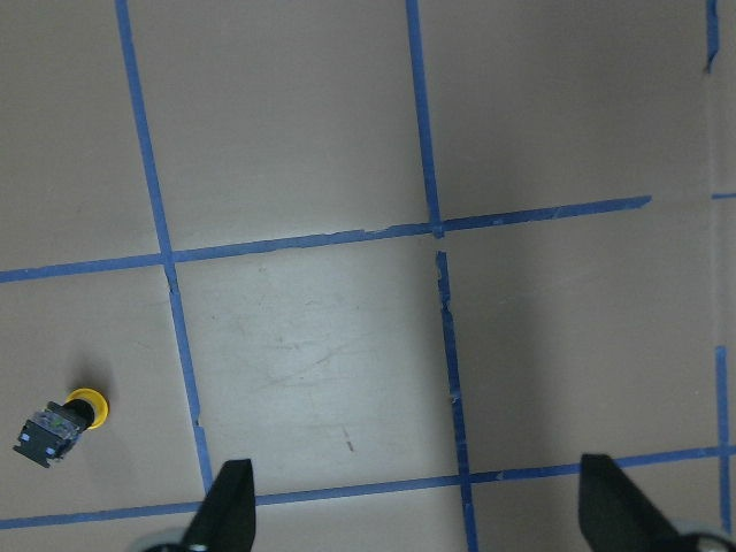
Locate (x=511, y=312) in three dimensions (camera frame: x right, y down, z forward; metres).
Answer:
(0.125, 0.030, 0.477)

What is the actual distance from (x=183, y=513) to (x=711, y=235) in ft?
1.796

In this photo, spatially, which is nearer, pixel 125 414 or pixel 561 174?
pixel 561 174

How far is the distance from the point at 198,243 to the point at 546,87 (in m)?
0.327

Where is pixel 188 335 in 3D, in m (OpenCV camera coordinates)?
(-0.166, 0.052, 0.485)

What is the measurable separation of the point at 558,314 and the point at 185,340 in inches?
13.27

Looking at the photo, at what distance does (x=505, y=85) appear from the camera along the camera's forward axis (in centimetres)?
44.8

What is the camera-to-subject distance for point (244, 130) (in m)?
0.456

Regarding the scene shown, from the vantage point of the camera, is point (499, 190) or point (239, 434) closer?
point (499, 190)

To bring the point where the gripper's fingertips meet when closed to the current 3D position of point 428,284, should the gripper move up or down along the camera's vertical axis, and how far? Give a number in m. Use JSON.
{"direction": "up", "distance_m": 0.052}

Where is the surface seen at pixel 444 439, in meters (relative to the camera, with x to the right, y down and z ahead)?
(0.068, 0.151, 0.497)

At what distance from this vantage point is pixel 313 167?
0.460 metres

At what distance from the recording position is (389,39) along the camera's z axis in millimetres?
443

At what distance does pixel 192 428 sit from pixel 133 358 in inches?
3.33

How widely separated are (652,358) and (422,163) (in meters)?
0.272

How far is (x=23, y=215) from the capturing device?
470 mm

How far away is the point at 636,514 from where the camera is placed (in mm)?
114

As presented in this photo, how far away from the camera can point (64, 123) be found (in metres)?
0.457

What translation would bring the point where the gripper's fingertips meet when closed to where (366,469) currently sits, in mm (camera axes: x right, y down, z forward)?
(-17, 123, 342)

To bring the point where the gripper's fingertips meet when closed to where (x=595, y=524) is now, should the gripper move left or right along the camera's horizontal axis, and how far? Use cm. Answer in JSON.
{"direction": "right", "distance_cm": 4.4}

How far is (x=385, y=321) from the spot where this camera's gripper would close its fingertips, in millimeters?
320

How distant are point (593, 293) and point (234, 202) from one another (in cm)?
32.7

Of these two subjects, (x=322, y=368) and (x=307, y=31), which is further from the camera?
(x=322, y=368)

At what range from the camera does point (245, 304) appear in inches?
18.88

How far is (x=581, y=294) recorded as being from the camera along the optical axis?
1.555 feet
